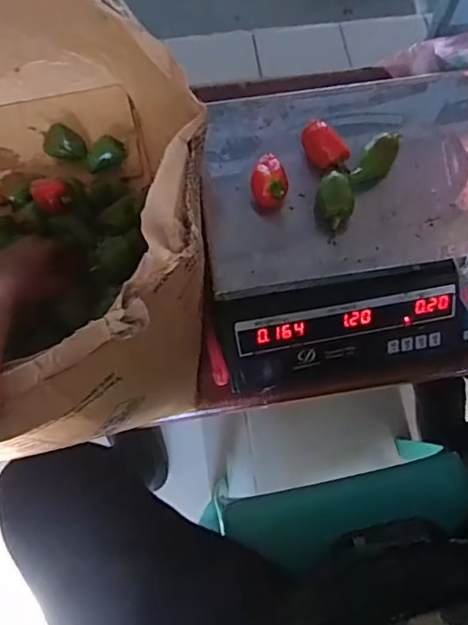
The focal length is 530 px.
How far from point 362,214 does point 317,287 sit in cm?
9.1

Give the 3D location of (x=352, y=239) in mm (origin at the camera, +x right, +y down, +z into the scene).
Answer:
(123, -76, 530)

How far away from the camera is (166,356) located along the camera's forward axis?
0.49 meters

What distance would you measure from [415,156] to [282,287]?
0.682ft

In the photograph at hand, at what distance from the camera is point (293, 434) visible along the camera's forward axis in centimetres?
100.9

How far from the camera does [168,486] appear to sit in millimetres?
942

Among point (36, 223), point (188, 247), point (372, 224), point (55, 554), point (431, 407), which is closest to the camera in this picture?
point (188, 247)

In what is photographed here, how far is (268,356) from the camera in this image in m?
0.57

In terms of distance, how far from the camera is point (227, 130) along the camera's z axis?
572 mm

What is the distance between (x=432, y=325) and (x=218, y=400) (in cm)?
25.1

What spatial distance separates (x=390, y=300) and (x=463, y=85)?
268 millimetres

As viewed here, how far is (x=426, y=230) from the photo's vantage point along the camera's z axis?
20.42 inches

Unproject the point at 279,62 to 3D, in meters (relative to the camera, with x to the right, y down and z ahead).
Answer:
(0.103, -0.558, 1.127)

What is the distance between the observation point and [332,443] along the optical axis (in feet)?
3.29

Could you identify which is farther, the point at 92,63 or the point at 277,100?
the point at 92,63

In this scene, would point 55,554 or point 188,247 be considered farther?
point 55,554

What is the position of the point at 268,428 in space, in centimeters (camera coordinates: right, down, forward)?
(6.8, 21.2, 101.0)

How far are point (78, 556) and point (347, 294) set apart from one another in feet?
1.60

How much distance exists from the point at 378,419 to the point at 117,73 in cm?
73.7

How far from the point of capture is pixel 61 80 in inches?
27.67

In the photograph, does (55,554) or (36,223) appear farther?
(55,554)

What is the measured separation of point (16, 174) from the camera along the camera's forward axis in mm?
689

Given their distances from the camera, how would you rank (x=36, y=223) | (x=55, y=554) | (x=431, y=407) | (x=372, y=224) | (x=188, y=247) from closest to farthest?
(x=188, y=247) < (x=372, y=224) < (x=36, y=223) < (x=55, y=554) < (x=431, y=407)
